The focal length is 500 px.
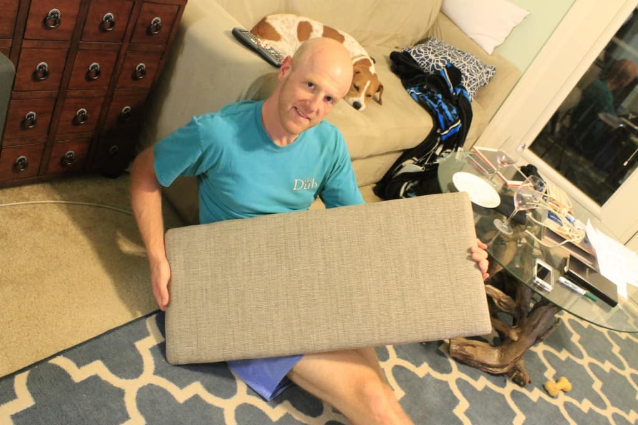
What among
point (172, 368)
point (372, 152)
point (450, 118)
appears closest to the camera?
point (172, 368)

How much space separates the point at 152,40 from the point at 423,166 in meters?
1.71

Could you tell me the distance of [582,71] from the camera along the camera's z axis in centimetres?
347

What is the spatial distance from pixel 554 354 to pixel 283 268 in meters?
1.58

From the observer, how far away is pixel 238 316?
52.9 inches

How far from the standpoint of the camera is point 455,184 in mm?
2061

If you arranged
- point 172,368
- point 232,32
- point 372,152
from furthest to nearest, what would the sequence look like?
point 372,152
point 232,32
point 172,368

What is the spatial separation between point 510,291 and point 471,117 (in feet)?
3.98

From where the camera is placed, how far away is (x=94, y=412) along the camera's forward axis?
126 centimetres

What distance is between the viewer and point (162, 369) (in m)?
1.43

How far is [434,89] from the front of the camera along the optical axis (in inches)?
120

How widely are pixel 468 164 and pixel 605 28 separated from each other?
1.83 meters

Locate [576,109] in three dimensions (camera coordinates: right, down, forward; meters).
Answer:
(1.84, -0.74, 3.58)

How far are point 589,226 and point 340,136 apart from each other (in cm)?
126

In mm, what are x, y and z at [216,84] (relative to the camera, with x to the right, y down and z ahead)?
(-338, -423, 1651)

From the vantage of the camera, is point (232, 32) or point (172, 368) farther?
point (232, 32)

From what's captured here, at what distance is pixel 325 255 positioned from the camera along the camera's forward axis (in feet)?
4.38

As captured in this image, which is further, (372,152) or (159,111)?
(372,152)

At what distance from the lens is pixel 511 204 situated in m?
2.12

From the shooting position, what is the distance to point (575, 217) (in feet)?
7.34

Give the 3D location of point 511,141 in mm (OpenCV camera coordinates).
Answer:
(1450, -538, 3775)

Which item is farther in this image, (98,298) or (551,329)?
(551,329)

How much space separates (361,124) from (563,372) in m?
1.41
